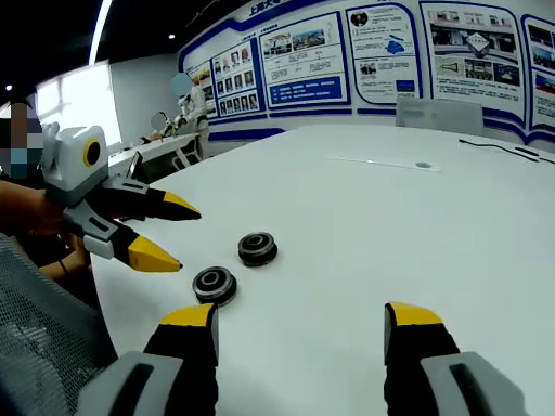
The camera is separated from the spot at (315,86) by 2.23m.
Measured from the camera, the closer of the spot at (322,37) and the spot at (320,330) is the spot at (320,330).
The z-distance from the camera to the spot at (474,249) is 0.18m.
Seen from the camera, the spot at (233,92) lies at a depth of 3.01m.
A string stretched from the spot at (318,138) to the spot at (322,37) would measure 1.84m.
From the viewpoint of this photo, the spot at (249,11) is 2.16m away.
